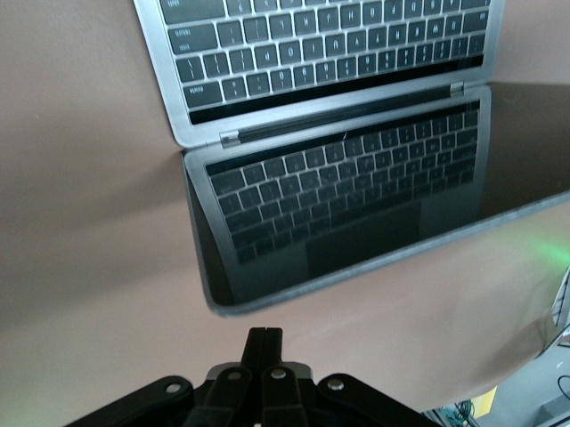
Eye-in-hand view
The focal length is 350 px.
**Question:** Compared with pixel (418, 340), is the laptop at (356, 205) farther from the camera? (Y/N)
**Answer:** N.

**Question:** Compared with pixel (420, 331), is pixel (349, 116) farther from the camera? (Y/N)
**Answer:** N.

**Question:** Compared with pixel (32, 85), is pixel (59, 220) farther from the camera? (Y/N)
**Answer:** Y.

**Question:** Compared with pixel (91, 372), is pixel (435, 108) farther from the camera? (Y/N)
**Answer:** N.

